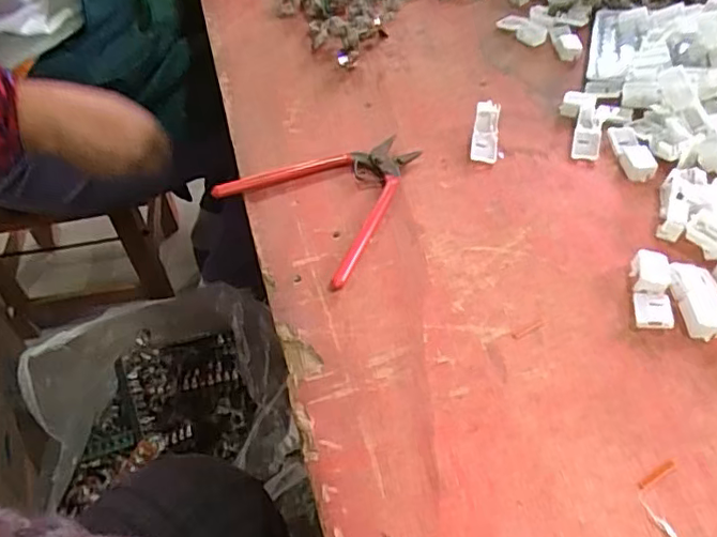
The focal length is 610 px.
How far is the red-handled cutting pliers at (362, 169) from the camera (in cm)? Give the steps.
Edge pixels: (211, 194), (421, 152)
True span parallel to the image plane ≈ 15.4 cm
Span in the image = √((421 - 211)² + (194 - 152)²) = 214 px
Distance from the camera = focal length × true span / span in the image = 610 × 15.4 / 214 = 43.9 cm
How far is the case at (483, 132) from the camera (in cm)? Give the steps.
Edge pixels: (487, 100), (484, 163)
True span parallel to the image plane ≈ 5.0 cm
Span in the image = √((487 - 484)² + (163 - 100)²) = 63 px
Distance from the camera = focal length × true span / span in the image = 610 × 5.0 / 63 = 48.4 cm
